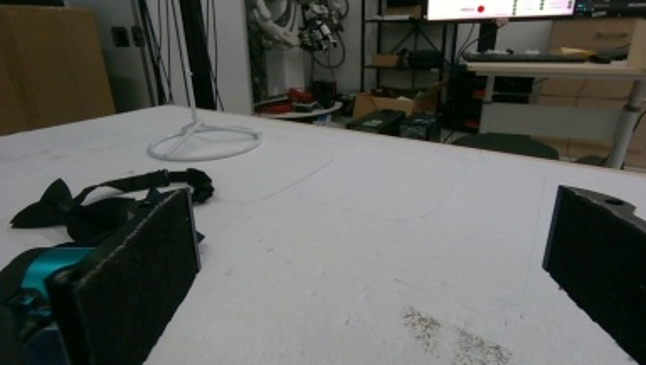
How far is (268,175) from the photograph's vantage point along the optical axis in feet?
1.191

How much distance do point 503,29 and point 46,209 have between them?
3.094m

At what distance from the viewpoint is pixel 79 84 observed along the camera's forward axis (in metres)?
1.734

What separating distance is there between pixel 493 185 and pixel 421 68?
2.741 meters

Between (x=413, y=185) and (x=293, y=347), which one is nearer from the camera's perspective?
(x=293, y=347)

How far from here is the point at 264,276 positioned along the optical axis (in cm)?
21.5

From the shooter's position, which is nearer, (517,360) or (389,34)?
(517,360)

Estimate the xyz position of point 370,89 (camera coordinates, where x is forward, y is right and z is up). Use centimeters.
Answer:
(310.9, 40.9, 78.6)

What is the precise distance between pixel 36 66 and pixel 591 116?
2418mm

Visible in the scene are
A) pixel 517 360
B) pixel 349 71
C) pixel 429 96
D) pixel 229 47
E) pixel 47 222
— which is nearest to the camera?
pixel 517 360

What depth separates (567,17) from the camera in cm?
145.4

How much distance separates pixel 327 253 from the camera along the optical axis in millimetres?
237

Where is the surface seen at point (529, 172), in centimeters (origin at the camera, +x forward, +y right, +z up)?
(35.2, 20.2, 1.0)

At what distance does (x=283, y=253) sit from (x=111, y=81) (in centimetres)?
245.8

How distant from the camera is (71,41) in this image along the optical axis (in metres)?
1.673

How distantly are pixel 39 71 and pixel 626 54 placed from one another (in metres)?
2.353

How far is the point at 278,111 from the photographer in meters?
3.100

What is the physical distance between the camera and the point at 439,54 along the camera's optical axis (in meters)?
2.790

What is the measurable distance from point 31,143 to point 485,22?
165.1cm

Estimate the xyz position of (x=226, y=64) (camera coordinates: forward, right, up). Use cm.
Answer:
(206.8, -54.2, 66.1)

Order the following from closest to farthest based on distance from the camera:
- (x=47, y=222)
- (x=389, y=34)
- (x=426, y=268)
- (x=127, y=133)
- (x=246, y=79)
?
(x=426, y=268) < (x=47, y=222) < (x=127, y=133) < (x=246, y=79) < (x=389, y=34)

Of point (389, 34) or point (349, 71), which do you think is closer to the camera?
point (389, 34)

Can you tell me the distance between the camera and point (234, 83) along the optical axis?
2147 millimetres
